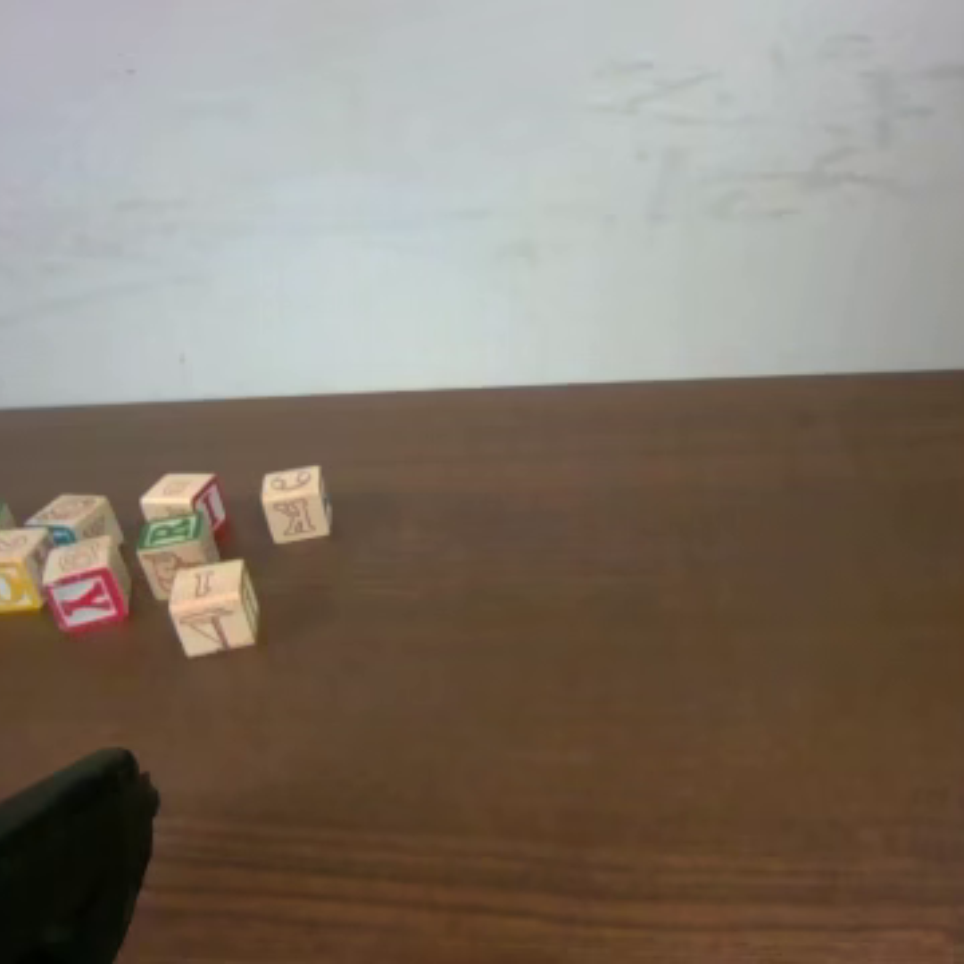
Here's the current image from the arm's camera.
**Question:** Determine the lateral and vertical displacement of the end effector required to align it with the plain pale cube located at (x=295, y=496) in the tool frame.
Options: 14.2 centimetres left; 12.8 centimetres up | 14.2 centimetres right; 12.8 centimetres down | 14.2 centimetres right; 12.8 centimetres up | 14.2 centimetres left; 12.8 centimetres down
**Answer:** 14.2 centimetres left; 12.8 centimetres down

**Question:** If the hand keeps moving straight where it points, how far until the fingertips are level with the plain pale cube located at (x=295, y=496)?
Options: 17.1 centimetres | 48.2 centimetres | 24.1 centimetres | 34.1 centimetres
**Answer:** 34.1 centimetres

